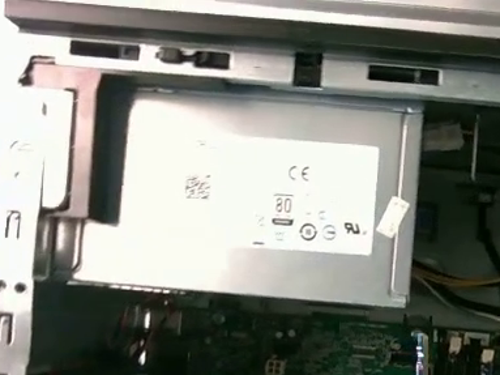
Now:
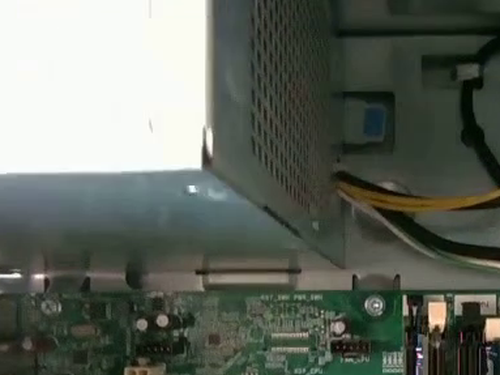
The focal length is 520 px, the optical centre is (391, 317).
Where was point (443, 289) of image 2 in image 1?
[458, 327]
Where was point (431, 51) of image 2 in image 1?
[461, 180]
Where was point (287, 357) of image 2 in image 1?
[361, 361]
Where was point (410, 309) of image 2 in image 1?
[438, 338]
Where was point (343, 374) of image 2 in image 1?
[395, 374]
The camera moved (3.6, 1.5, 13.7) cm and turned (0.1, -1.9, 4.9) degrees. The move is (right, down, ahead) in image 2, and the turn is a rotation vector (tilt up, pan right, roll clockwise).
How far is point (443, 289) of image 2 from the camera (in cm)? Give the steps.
Same point in image 1: (458, 327)
Lens distortion: small
Corrected for the turn = (458, 327) rotated by (-0.1, 1.9, -4.9) degrees = (476, 321)
Parallax in x = 476 − 443 = 33 px
Pixels from centre = 476 − 391 = 85 px
Depth = (focal length × move right − pixels from centre × move ahead) ÷ parallax = (520 × 3.6 − 85 × 13.7) ÷ 33 = (1872 − 1164.5) ÷ 33 = 707.5 ÷ 33 = 21.4 cm
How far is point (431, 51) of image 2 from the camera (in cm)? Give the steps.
Same point in image 1: (461, 180)
Lens distortion: small
Corrected for the turn = (461, 180) rotated by (-0.1, 1.9, -4.9) degrees = (467, 174)
Parallax in y = 174 − 51 = 123 px
Pixels from centre = 174 − 317 = -143 px
Depth = (focal length × move down − pixels from centre × move ahead) ÷ parallax = (520 × 1.5 − (-143) × 13.7) ÷ 123 = (780 − (-1959.1)) ÷ 123 = 2739.1 ÷ 123 = 22.3 cm
